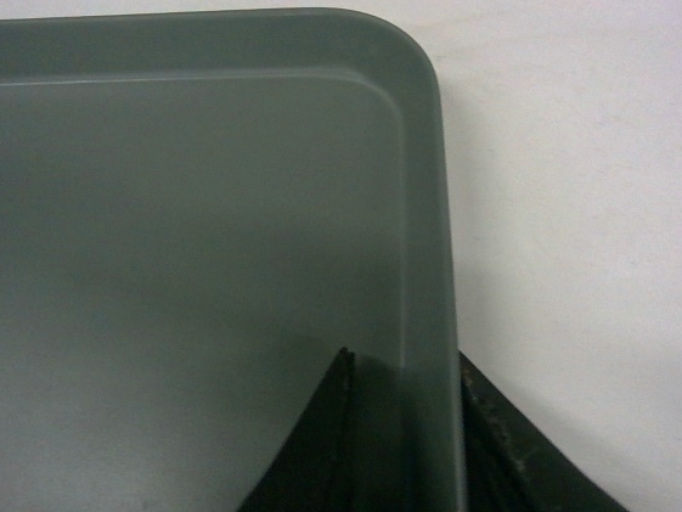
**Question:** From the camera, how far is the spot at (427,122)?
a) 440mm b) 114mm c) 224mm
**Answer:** b) 114mm

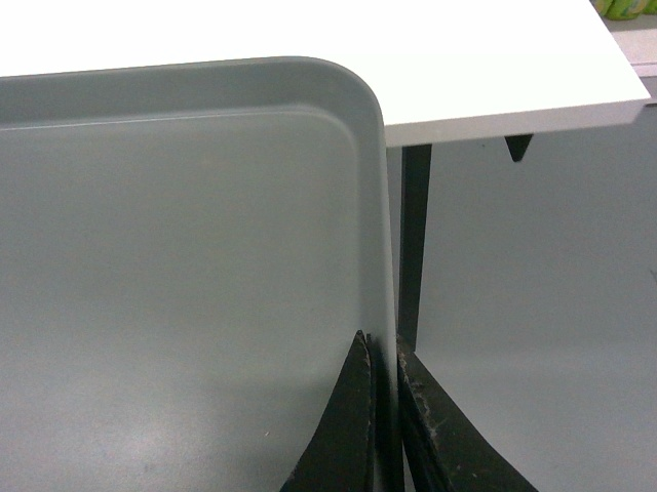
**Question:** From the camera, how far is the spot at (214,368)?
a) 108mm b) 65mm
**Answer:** a) 108mm

